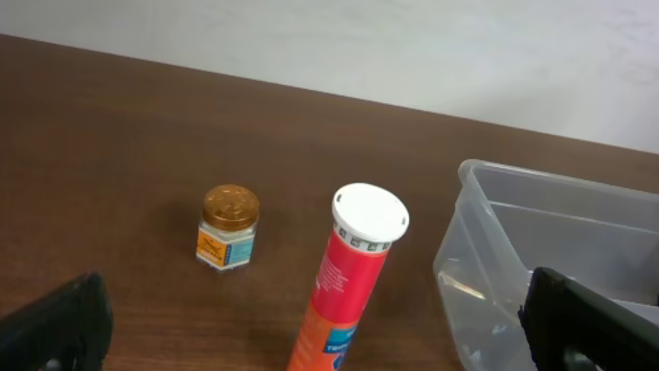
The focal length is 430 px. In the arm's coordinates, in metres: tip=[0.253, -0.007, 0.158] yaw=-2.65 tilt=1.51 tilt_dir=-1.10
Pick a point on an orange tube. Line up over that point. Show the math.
Orange tube: pixel (340, 288)
Going straight down, the gripper lands: below the image
Gap right in the image ≈ 0.025 m
Gap up in the image ≈ 0.064 m
Image right, in the arm's axes = (cos(yaw), sin(yaw)) = (cos(-2.65), sin(-2.65)) = (-0.882, -0.472)
Image up, in the arm's axes = (-sin(yaw), cos(yaw)) = (0.472, -0.882)
Move = gap right * image right + gap up * image up = 0.025 * (-0.882, -0.472) + 0.064 * (0.472, -0.882) = (0.008, -0.068) m
Goal = tip + move = (0.253, -0.007) + (0.008, -0.068) = (0.261, -0.075) m
Distance to move = sqrt(0.008^2 + (-0.068)^2) = 0.068 m
Lined up to begin with (within 0.02 m)? 0.068 >= 0.02, so no
